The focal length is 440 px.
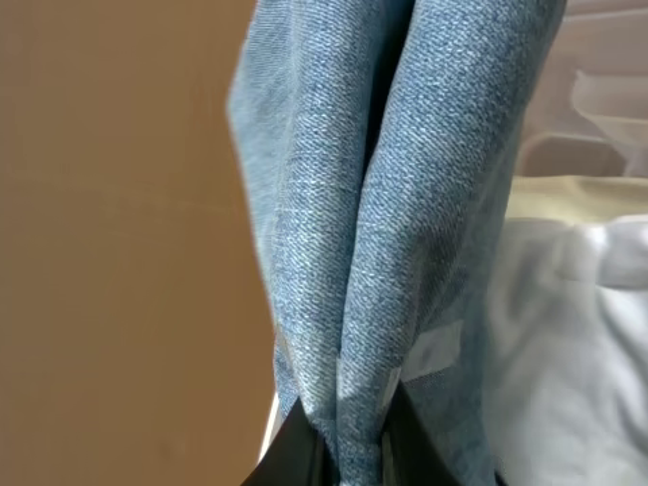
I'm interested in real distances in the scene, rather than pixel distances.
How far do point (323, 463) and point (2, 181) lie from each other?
11.65 inches

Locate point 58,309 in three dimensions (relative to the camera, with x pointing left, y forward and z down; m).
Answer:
(0.185, 0.321, 0.047)

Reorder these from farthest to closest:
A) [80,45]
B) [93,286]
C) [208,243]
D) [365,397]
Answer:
1. [208,243]
2. [93,286]
3. [80,45]
4. [365,397]

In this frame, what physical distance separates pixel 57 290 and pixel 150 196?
0.090m

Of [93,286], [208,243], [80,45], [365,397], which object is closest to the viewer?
[365,397]

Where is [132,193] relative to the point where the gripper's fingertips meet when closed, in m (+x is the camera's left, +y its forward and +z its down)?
(0.142, 0.227, -0.069)

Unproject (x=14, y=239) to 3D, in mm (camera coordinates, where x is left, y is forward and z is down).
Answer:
(196, 293, -2)

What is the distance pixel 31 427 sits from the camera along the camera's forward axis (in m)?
0.338

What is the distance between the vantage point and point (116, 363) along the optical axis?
356mm

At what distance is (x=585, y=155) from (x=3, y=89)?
1.126 feet

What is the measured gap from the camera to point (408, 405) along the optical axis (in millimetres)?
76

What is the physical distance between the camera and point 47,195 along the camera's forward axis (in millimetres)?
295

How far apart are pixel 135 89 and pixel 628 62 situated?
0.305m

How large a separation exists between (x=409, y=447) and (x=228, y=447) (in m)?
0.435

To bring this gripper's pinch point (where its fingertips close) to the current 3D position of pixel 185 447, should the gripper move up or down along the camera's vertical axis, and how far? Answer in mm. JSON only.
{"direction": "down", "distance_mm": 157}

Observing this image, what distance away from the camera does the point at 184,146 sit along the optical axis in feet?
1.084

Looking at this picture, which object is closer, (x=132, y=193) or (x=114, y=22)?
(x=114, y=22)

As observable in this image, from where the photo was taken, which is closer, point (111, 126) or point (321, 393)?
point (321, 393)

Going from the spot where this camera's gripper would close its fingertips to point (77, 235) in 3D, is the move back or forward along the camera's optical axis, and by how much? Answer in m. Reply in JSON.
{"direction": "forward", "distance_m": 0.217}

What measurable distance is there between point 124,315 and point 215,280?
0.237 ft

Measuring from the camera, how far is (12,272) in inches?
11.74

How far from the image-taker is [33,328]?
316mm

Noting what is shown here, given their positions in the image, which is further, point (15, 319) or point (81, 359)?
point (81, 359)

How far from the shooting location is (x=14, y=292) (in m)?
0.303

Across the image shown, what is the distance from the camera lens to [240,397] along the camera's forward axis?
433 millimetres

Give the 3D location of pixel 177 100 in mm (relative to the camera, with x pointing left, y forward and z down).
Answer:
(103, 318, -101)

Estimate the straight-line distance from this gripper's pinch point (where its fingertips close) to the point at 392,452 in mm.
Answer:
32
